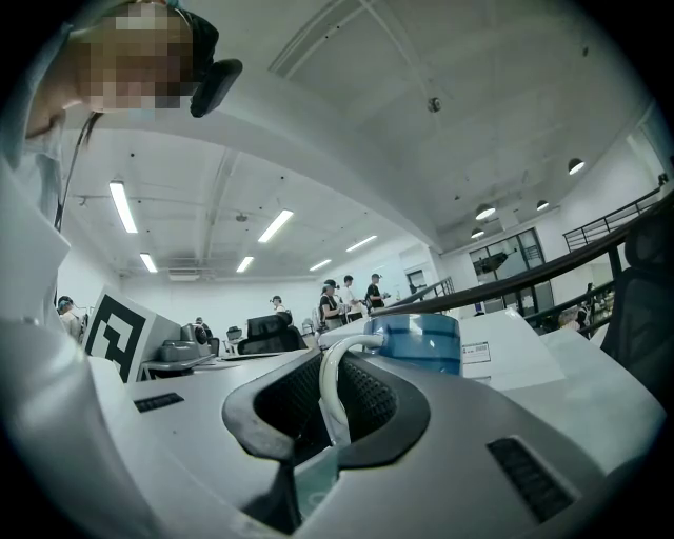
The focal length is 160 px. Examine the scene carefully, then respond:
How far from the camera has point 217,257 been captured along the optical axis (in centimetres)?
470.7

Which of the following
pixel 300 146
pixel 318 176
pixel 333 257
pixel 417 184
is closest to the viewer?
pixel 300 146

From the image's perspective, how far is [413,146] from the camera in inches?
91.79

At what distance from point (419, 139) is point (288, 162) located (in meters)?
2.747

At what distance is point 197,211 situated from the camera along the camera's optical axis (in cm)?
254.6

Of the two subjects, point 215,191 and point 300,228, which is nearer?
point 215,191

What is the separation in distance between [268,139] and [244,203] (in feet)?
9.182

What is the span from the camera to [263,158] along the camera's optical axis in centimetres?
87.8

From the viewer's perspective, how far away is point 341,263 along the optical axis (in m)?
6.030

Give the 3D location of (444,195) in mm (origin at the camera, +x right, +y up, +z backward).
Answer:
(3229, 2228, -3833)

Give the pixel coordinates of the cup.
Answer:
(421,342)

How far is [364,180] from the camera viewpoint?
1.439 meters

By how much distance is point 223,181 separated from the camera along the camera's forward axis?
2.118m

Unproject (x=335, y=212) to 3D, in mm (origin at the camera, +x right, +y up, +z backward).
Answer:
(31, 1641, -4230)

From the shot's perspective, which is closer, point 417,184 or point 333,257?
point 417,184

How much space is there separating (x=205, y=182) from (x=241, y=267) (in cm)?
287.0

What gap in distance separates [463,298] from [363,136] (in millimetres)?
2684

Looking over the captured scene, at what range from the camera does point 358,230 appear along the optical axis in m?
5.584
